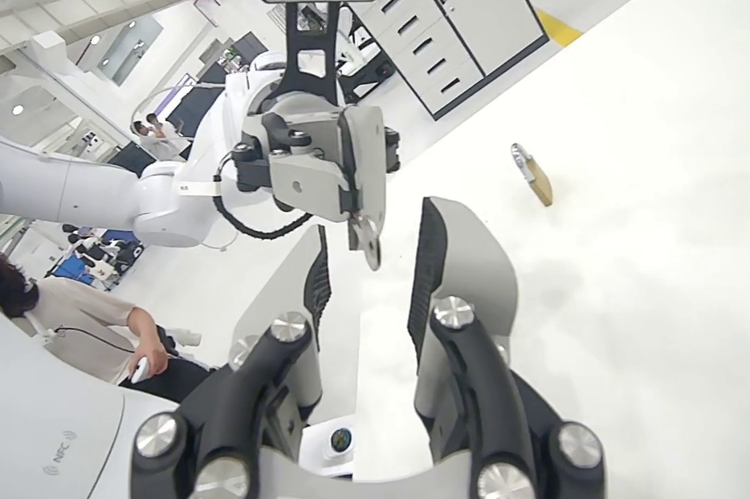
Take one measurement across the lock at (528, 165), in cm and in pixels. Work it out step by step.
Real span ≈ 6.7 cm
Endpoints: (513, 143), (552, 202)
Span in pixels = sqrt((552 - 513)^2 + (202 - 143)^2) = 71 px
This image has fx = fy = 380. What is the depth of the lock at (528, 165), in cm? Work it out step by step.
Depth = focal length * real span / span in pixels = 380 * 6.7 / 71 = 35.9 cm
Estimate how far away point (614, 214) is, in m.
0.307
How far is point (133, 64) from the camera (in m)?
5.608
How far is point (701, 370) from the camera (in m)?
0.207
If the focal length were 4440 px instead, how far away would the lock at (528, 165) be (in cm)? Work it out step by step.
Depth = focal length * real span / span in pixels = 4440 * 6.7 / 71 = 419.0 cm
